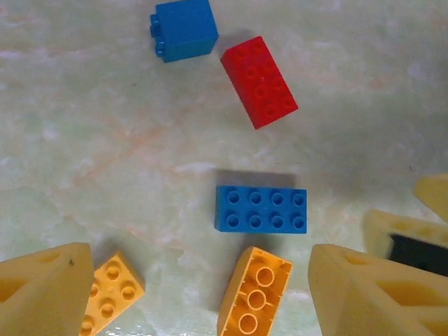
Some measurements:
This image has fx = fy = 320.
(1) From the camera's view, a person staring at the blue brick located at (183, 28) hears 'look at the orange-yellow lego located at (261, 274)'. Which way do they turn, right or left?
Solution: Right
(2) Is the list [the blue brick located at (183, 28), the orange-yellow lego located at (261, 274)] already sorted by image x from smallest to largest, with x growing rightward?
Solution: Yes
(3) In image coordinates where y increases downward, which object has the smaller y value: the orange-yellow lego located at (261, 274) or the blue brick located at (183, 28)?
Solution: The blue brick
